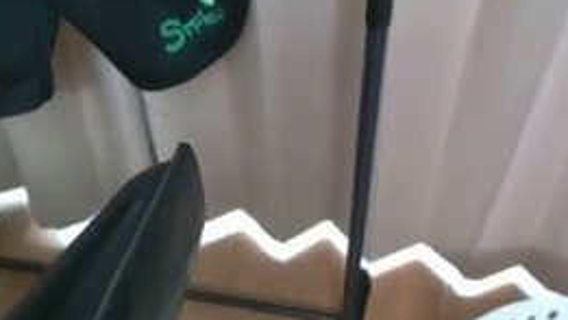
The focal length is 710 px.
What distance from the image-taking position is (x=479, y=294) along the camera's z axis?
1.408m

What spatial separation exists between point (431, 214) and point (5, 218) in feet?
2.802

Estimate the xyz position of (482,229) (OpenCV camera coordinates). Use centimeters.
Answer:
(36.8, 12.9, 128.0)

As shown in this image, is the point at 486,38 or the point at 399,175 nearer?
the point at 486,38

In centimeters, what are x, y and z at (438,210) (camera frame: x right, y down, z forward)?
(30.0, 9.7, 135.0)

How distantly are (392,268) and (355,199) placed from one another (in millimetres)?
567

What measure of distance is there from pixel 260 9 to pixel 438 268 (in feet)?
2.239

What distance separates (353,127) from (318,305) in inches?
14.98

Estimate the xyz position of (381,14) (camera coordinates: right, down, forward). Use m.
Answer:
(0.098, -0.143, 0.705)

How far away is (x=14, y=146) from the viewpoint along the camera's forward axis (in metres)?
1.341

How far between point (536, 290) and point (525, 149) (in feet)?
1.426

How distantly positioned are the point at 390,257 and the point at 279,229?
0.772 ft

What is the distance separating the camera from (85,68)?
124.9 centimetres

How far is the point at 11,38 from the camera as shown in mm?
811

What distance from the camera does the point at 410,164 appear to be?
4.075 ft

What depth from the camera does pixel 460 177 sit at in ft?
4.080

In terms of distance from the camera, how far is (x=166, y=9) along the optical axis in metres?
0.898

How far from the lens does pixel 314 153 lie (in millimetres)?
1303

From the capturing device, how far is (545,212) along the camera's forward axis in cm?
125.6
